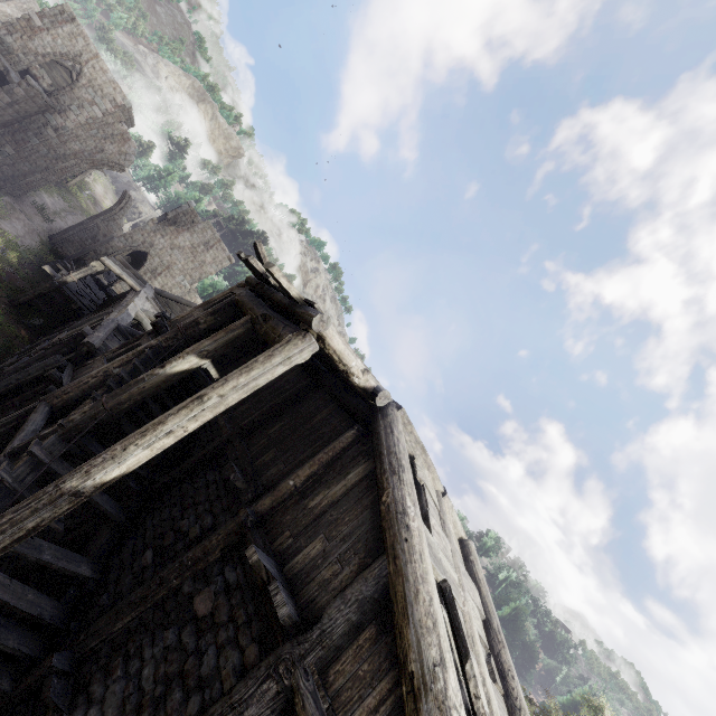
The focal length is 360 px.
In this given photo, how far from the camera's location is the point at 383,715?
11.0 ft

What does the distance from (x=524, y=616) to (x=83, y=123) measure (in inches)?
2576

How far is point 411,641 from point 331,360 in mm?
3872

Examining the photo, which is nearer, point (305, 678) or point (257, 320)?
point (305, 678)

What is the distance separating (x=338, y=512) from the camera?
5.39 m

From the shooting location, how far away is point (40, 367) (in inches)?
400

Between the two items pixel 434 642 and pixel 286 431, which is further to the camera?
pixel 286 431

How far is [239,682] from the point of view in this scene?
154 inches

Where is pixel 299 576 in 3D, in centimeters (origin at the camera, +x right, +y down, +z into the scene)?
(-79, 292, 479)

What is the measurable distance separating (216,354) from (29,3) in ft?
249

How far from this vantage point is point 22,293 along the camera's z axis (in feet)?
65.1

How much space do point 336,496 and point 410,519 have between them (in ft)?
4.37

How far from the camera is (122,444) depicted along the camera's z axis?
481 cm

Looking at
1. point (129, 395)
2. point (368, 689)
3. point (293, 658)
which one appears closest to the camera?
point (368, 689)

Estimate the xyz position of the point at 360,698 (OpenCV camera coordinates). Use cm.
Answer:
(3, 334, 351)

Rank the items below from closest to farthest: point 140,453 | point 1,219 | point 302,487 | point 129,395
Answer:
point 140,453 → point 302,487 → point 129,395 → point 1,219

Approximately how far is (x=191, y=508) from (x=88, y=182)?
60.5 m

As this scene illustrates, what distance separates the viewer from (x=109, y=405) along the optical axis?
654cm

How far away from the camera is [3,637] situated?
16.1 feet

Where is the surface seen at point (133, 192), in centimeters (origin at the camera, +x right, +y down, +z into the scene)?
(-4331, -3186, 6912)

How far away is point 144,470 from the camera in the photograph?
7.62 metres

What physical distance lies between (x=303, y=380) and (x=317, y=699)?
6158 mm
